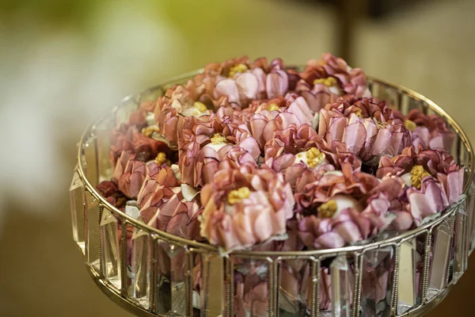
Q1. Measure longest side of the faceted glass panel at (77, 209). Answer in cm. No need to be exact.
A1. 4 cm

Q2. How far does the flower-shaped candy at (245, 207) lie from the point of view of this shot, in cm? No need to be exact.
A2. 51 cm

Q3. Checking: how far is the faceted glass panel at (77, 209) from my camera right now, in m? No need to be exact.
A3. 0.61 m

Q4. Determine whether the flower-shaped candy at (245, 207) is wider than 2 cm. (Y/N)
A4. Y

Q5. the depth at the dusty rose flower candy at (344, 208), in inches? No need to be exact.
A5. 21 in

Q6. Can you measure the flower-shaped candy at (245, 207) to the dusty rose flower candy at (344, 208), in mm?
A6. 50 mm

